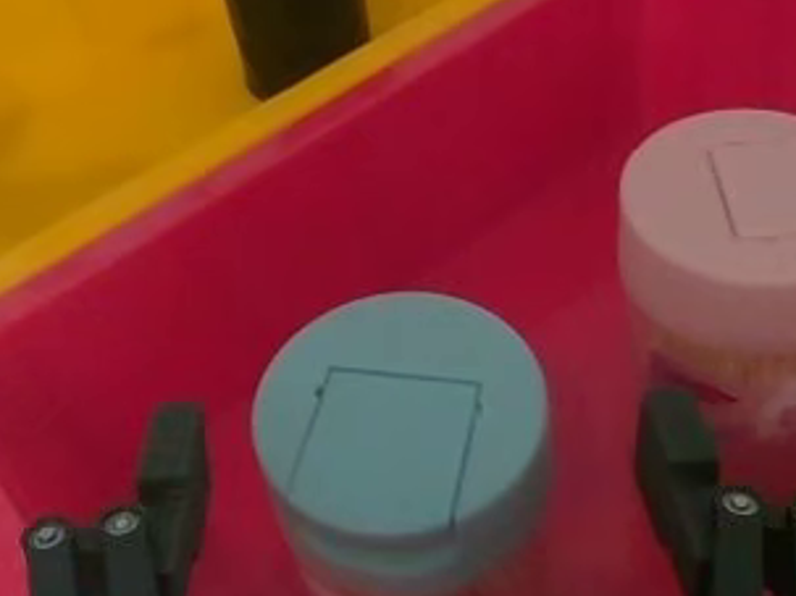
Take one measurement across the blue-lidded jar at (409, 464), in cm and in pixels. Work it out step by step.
Actual size ≈ 4.6 cm
Edge pixels: (264, 464), (550, 464)
Size in the image = 550 − 264 = 286 px
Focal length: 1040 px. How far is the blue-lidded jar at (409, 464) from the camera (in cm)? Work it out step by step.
Depth = focal length × actual size ÷ size in the image = 1040 × 4.6 ÷ 286 = 16.7 cm
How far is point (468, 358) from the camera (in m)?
0.175
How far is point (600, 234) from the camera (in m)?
0.297
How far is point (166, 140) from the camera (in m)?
0.365
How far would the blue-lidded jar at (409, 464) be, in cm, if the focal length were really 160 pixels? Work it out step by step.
Depth = focal length × actual size ÷ size in the image = 160 × 4.6 ÷ 286 = 2.6 cm
